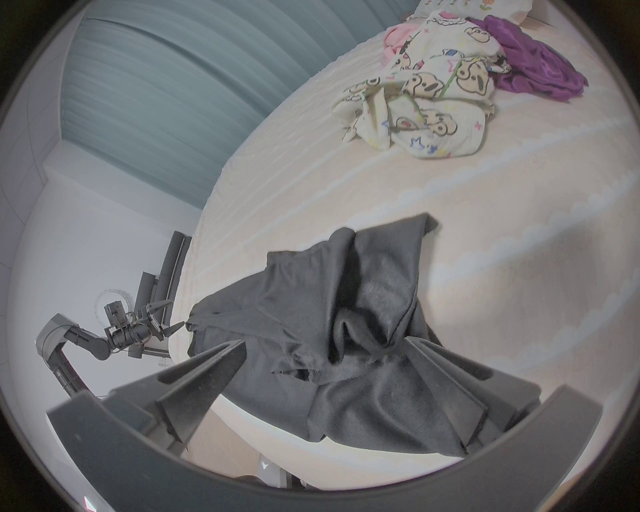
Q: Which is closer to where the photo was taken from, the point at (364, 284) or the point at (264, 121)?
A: the point at (364, 284)
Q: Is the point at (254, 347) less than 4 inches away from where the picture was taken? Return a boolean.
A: false
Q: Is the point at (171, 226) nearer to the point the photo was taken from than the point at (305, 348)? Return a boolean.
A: false
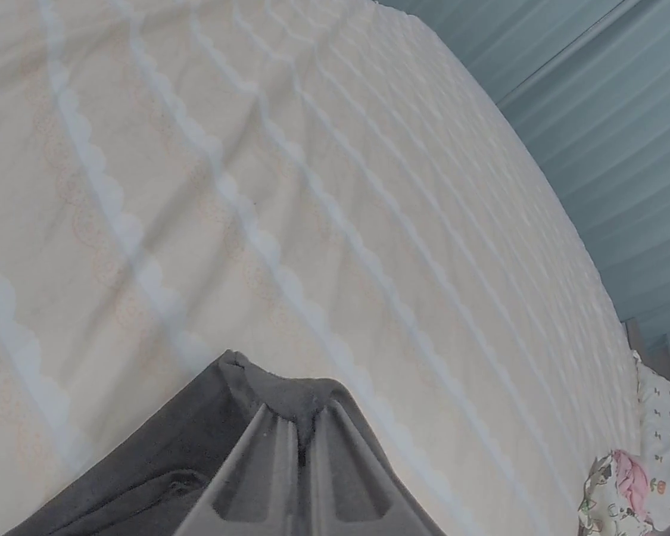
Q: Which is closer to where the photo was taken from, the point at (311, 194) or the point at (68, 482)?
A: the point at (68, 482)
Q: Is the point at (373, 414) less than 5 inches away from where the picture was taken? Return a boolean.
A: false
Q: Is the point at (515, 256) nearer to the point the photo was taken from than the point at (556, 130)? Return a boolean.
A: true
